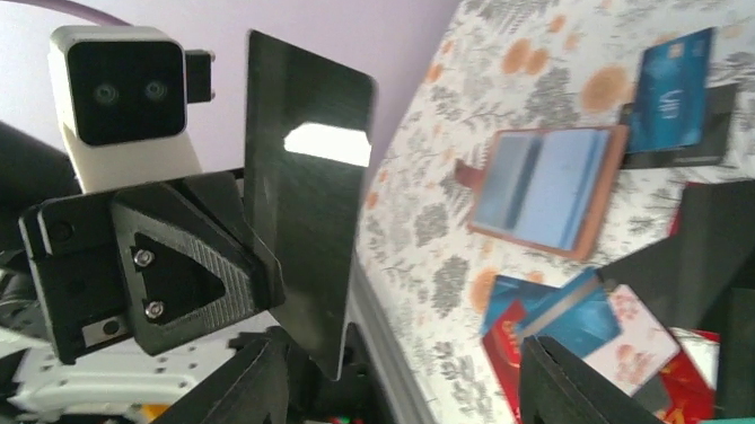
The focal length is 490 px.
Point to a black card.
303,220
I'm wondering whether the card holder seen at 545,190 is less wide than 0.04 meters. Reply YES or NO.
NO
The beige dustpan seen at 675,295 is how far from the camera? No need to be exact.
not in frame
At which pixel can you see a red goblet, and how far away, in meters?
red goblet not found
